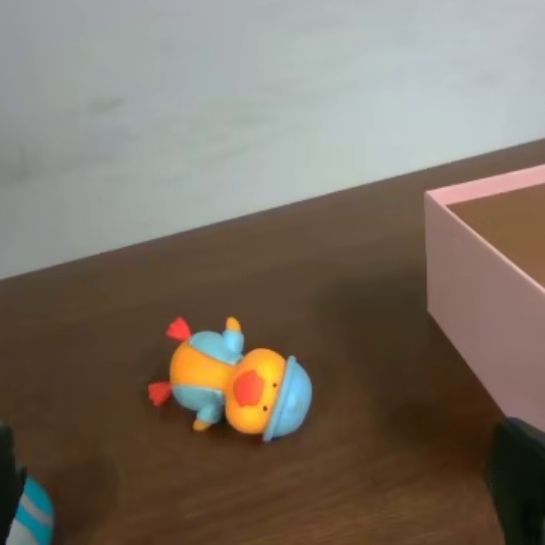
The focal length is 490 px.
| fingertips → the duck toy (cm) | 20 |
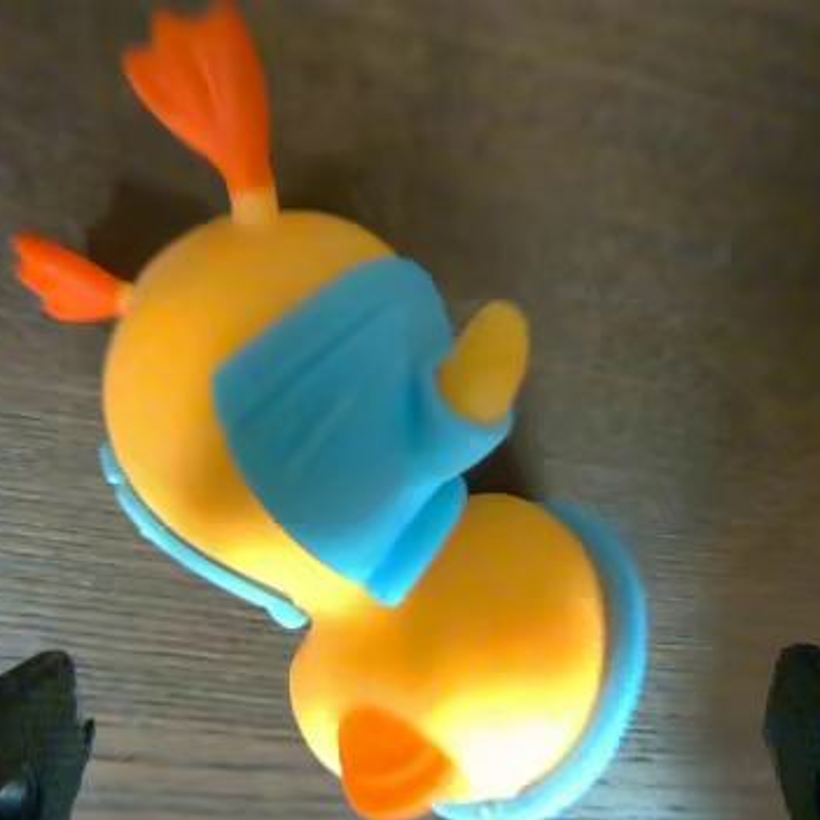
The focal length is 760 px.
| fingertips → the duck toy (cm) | 4 |
